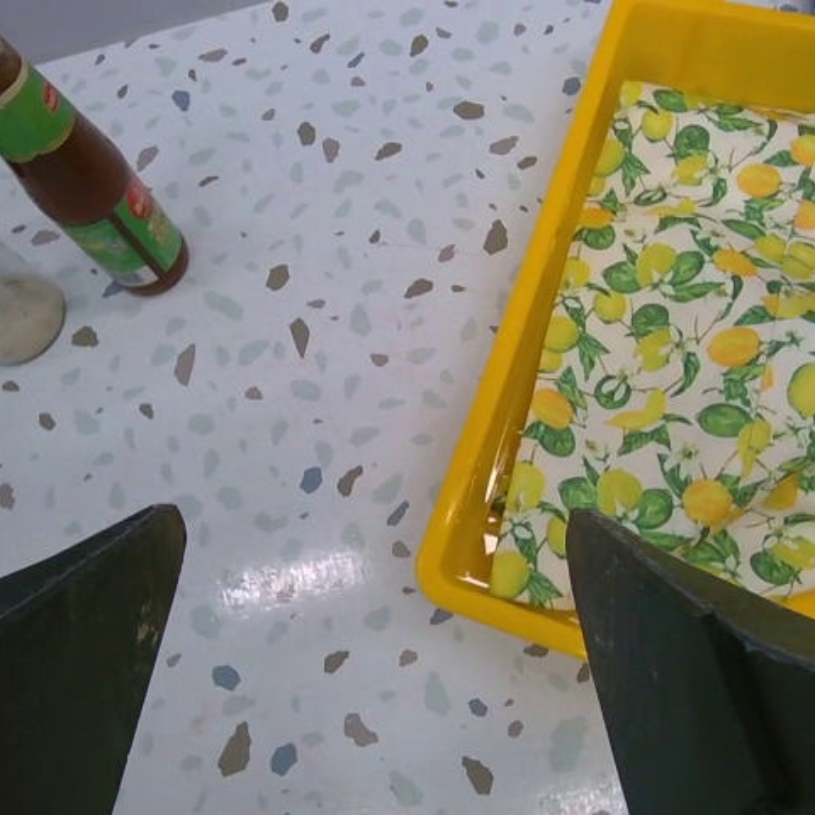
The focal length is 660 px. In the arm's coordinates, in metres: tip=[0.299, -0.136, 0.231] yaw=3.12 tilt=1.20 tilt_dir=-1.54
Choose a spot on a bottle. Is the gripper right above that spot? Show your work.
Bottle: at (72, 170)
Going straight down, the gripper lands at: (432, 587)
Offset right in the picture ≈ -0.170 m
Offset up in the picture ≈ 0.195 m
Picture right, in the arm's axes = (cos(yaw), sin(yaw)) = (cos(3.12), sin(3.12)) = (-1.000, 0.022)
Picture up, in the arm's axes = (-sin(yaw), cos(yaw)) = (-0.022, -1.000)
Move = offset right × picture right + offset up × picture up = -0.170 × (-1.000, 0.022) + 0.195 × (-0.022, -1.000) = (0.166, -0.199) m
Goal = tip + move = (0.299, -0.136) + (0.166, -0.199) = (0.465, -0.335) m
Distance to move = √(0.166² + (-0.199)²) = 0.259 m
Lined up (within 0.02 m)? 0.259 ≥ 0.02, so no
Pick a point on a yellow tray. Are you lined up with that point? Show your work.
Yellow tray: at (744, 55)
Going straight down, the gripper lands at: (432, 587)
Offset right in the picture ≈ 0.189 m
Offset up in the picture ≈ 0.305 m
Picture right, in the arm's axes = (cos(yaw), sin(yaw)) = (cos(3.12), sin(3.12)) = (-1.000, 0.022)
Picture up, in the arm's axes = (-sin(yaw), cos(yaw)) = (-0.022, -1.000)
Move = offset right × picture right + offset up × picture up = 0.189 × (-1.000, 0.022) + 0.305 × (-0.022, -1.000) = (-0.196, -0.301) m
Goal = tip + move = (0.299, -0.136) + (-0.196, -0.301) = (0.103, -0.437) m
Distance to move = √((-0.196)² + (-0.301)²) = 0.359 m
Lined up (within 0.02 m)? 0.359 ≥ 0.02, so no
